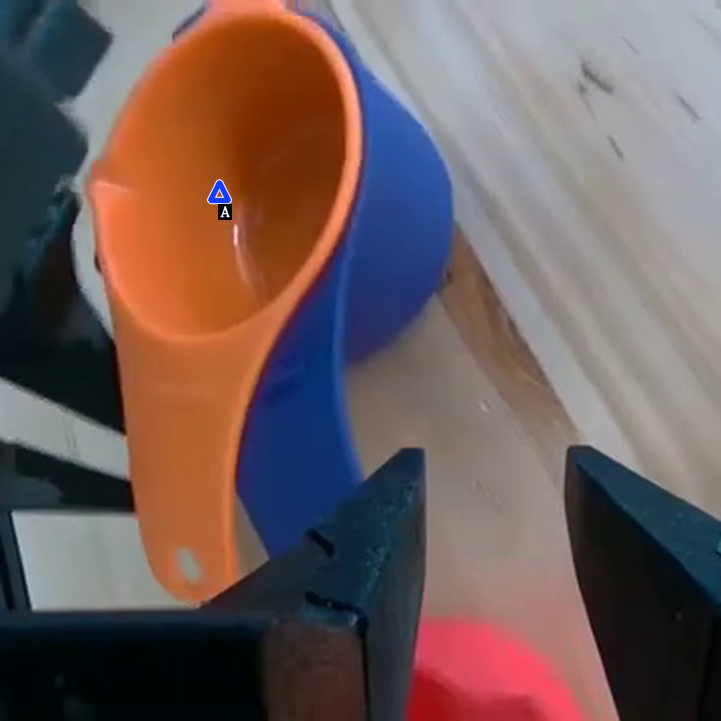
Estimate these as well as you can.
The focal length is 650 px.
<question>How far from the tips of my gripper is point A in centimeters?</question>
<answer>12.3cm</answer>
